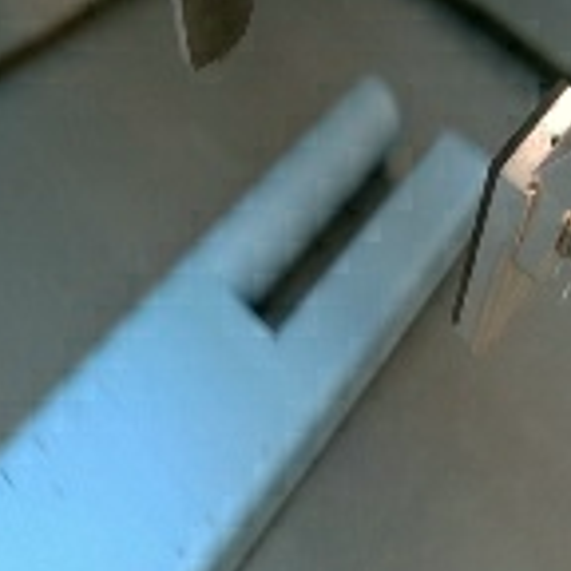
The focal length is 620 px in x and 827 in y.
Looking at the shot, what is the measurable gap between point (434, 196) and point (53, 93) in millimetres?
138

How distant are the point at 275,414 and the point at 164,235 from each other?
0.230 feet

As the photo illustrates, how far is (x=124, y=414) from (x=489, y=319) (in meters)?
0.082

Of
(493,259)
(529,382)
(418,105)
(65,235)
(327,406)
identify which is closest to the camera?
(493,259)

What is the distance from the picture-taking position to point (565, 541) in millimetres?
146

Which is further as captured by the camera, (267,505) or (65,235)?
(65,235)

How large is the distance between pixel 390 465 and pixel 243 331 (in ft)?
0.148

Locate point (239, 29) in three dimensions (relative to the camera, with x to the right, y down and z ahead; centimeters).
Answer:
(-1.2, -4.9, 15.8)

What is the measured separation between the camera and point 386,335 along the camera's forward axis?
0.156m

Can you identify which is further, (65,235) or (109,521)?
(65,235)

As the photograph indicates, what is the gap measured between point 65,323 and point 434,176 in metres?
0.109

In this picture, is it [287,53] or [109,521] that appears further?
[287,53]

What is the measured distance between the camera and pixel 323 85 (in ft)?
0.732

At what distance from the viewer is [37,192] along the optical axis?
200mm

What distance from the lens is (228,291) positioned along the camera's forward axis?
156 millimetres

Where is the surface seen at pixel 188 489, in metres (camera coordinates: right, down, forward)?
(-0.021, 0.033, 0.133)

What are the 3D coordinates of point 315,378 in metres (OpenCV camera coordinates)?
(0.007, 0.016, 0.145)

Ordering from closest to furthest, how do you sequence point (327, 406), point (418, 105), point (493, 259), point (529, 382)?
1. point (493, 259)
2. point (327, 406)
3. point (529, 382)
4. point (418, 105)

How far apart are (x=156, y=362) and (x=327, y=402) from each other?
0.133ft

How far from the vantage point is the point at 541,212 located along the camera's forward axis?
10.9 cm

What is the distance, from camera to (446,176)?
0.174 metres

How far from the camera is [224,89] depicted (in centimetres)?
22.3

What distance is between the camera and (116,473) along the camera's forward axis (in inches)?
5.30
